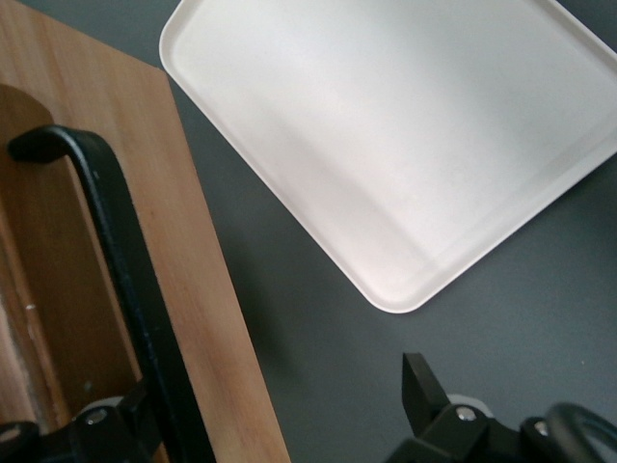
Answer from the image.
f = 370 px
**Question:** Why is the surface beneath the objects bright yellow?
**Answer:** The surface is not bright yellow; it is dark grey.

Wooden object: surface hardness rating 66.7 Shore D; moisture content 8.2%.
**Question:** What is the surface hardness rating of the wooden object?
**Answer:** 66.7 Shore D

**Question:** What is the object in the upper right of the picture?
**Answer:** It is a shallow white tray with rounded corners.

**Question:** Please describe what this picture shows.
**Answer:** The picture shows a pale, round-cornered tray and a wooden object with a black handle on a dark grey surface, with black gripper parts visible along the bottom edge.

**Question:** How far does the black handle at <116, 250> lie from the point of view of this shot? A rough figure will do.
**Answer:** about 11 centimetres

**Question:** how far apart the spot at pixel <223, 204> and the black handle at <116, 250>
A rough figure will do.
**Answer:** about 30 centimetres

